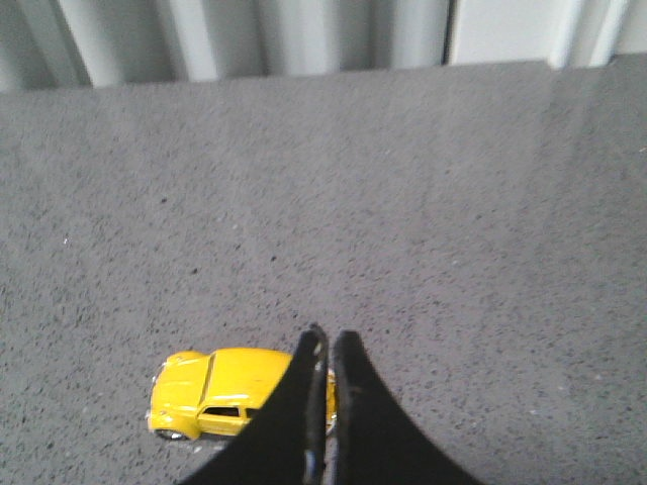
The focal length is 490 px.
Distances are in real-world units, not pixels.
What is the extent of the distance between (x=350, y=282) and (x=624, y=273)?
7.72 inches

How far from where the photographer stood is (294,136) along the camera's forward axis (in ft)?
1.621

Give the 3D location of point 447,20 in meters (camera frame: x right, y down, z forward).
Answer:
(0.134, -0.235, 0.556)

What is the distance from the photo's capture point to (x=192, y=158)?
0.475 meters

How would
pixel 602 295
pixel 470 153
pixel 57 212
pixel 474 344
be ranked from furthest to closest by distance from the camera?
pixel 470 153 → pixel 57 212 → pixel 602 295 → pixel 474 344

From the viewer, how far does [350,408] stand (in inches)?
3.18

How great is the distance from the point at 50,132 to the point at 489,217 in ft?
1.446

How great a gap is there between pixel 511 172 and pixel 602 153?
9.1 centimetres

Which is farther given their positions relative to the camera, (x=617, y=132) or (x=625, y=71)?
(x=625, y=71)

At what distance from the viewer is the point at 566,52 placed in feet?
1.839

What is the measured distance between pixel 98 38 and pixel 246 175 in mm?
259

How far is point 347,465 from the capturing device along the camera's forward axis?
0.218 feet

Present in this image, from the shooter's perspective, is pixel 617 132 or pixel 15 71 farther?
pixel 15 71

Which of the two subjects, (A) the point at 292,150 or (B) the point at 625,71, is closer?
(A) the point at 292,150

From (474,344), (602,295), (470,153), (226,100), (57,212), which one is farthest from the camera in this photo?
(226,100)

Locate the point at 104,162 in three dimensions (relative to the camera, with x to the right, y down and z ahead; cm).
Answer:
(-21.2, -6.6, 47.5)

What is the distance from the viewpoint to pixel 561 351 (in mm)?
316

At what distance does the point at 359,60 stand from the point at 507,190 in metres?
0.266

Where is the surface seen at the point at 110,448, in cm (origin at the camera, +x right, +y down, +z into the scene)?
(-12.4, 12.4, 28.5)

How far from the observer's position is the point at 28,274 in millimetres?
378

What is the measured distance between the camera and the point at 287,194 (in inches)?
17.02

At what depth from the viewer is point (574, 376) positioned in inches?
11.96

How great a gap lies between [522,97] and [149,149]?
38.8 cm
